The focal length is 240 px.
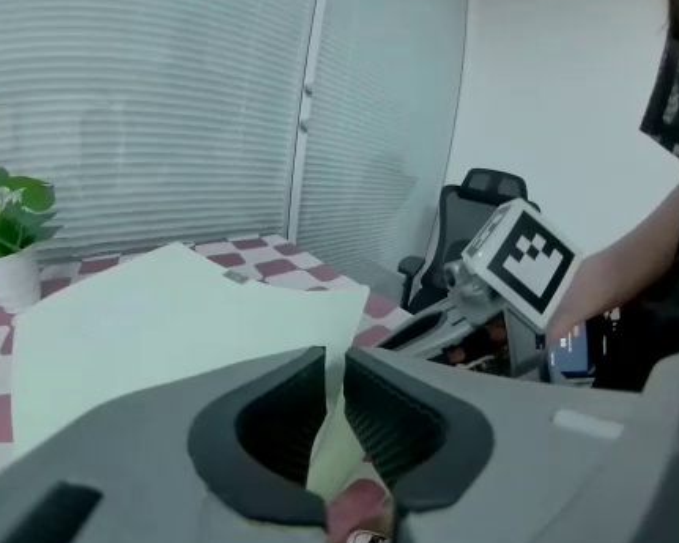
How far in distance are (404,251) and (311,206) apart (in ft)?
2.456

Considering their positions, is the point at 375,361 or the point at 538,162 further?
the point at 538,162

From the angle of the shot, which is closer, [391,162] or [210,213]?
[210,213]

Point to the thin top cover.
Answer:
(147, 325)

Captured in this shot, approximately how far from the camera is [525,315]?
5.39 inches

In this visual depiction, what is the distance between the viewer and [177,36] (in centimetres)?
30.2

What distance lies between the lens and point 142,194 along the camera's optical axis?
429 mm

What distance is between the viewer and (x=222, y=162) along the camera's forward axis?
52.5cm

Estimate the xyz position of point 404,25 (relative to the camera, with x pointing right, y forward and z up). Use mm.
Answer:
(283, 661, 1011)

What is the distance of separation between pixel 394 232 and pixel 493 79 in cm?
118.1

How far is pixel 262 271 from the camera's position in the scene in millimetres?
479

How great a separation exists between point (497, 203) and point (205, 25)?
134.4 cm

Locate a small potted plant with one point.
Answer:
[11,236]

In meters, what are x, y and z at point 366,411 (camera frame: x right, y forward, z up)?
(0.011, 0.097, -0.061)

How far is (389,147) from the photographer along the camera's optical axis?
35.81 inches

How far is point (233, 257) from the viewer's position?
51.3 centimetres

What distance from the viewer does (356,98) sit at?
69.4 centimetres

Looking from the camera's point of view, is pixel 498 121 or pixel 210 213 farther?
pixel 498 121

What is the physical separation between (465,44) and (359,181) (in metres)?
1.278
